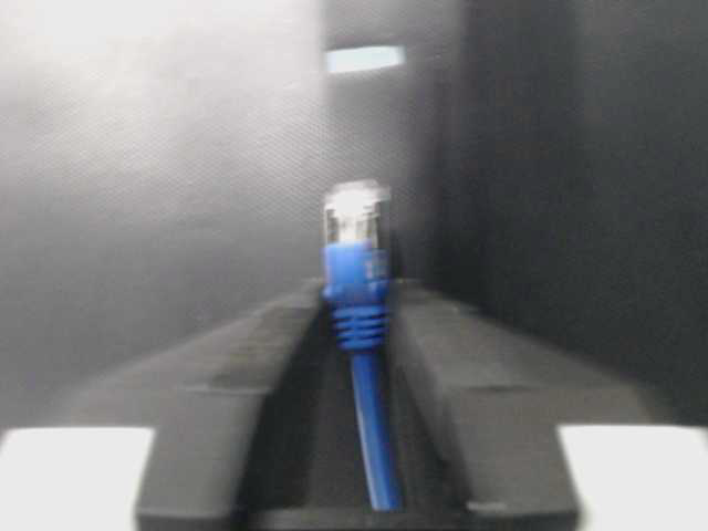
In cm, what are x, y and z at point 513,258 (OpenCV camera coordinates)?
(3.4, -0.4, 14.7)

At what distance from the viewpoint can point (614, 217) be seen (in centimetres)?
14.6

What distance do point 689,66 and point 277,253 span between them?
94 mm

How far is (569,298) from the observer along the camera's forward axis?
0.145 m

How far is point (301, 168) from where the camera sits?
154 mm

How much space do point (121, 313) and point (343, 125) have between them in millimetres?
62

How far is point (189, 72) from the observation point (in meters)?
0.160

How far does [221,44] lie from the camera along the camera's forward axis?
6.30 inches

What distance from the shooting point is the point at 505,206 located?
149 mm

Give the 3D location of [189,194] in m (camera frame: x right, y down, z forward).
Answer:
(-0.035, -0.018, 0.156)

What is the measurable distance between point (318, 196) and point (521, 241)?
4.3cm

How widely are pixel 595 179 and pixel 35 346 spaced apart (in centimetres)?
12.3

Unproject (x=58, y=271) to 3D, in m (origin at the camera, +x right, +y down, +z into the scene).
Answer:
(-0.063, -0.001, 0.157)

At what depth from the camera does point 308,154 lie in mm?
154

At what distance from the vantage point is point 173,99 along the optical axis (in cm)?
15.9

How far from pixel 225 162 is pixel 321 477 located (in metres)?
0.071

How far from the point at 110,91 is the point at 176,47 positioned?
1.8cm

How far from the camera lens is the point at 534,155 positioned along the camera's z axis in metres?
0.149
